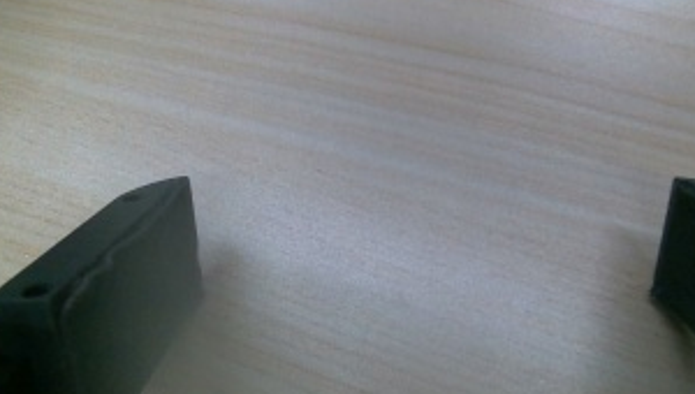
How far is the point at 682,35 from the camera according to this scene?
123 millimetres

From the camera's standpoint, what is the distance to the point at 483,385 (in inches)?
3.73

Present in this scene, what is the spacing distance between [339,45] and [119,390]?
0.09 m

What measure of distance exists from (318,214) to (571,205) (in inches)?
2.18

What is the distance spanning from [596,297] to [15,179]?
12.9cm

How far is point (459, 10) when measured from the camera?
5.14 inches

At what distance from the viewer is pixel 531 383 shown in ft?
0.31

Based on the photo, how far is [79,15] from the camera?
136 mm

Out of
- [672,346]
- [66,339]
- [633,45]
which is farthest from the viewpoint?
[633,45]

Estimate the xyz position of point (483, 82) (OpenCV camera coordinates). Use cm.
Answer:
(3.4, -2.8, 12.1)

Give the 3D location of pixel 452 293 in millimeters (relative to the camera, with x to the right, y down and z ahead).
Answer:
(22, 19, 102)

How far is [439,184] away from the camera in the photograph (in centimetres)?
11.2

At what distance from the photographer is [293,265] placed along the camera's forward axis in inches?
4.18

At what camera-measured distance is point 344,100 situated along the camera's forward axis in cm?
12.1

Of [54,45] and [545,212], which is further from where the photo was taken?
[54,45]

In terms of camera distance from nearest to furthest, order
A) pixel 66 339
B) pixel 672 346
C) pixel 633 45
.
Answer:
pixel 66 339
pixel 672 346
pixel 633 45

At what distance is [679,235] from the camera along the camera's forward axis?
0.08 meters

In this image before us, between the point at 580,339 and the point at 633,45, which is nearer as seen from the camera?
the point at 580,339

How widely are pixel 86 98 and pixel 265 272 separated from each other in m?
0.06

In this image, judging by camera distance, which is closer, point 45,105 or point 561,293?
point 561,293

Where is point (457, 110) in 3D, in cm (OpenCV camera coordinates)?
(2.7, -2.1, 11.9)

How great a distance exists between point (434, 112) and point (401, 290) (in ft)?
0.14

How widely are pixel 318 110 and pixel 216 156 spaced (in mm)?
26
